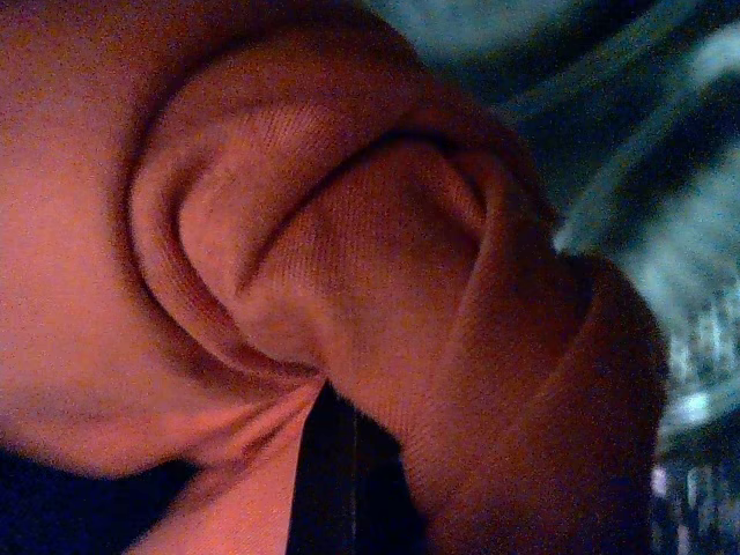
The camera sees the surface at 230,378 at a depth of 102 millimetres.
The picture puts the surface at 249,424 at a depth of 111 millimetres.
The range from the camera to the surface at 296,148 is 76 millimetres.
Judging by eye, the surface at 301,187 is 77 millimetres from the camera.
